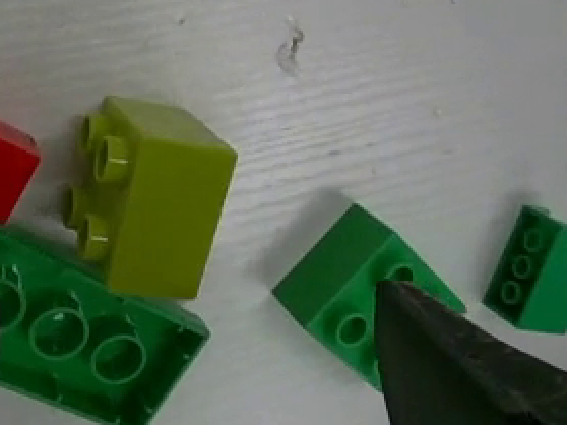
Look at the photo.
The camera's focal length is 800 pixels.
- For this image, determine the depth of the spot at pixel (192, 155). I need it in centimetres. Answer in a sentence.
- The camera is separated from the spot at pixel (192, 155) by 14.6cm.
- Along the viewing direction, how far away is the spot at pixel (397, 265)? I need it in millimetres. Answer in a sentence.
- From the viewpoint of this photo, the spot at pixel (397, 265) is 191mm away.
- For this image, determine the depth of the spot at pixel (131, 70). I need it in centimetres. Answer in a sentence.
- The distance from the camera to the spot at pixel (131, 70) is 16.7cm.
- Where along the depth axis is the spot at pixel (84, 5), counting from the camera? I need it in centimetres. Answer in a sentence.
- From the lens, the spot at pixel (84, 5) is about 15.8cm away.
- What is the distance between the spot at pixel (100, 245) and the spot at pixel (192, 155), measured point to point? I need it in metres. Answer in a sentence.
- The actual distance between the spot at pixel (100, 245) and the spot at pixel (192, 155) is close to 0.025m.
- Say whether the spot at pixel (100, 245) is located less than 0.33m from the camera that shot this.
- Yes
